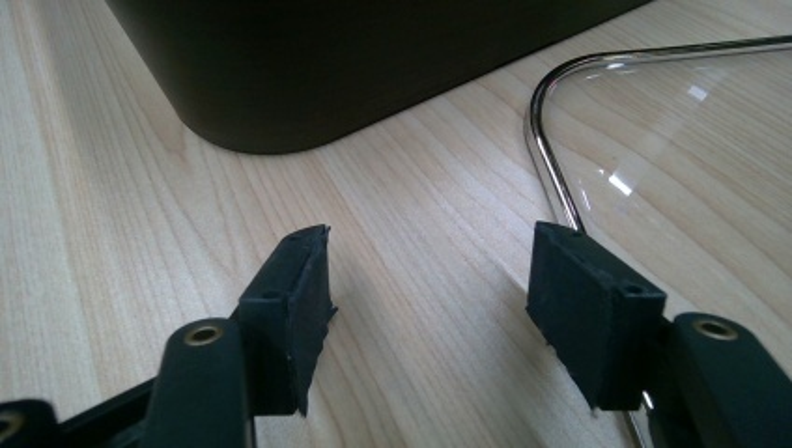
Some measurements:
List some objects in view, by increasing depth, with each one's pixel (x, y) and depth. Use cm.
1. black bin: [243, 75], 10.7 cm
2. clear plastic tray: [677, 161], 13.1 cm

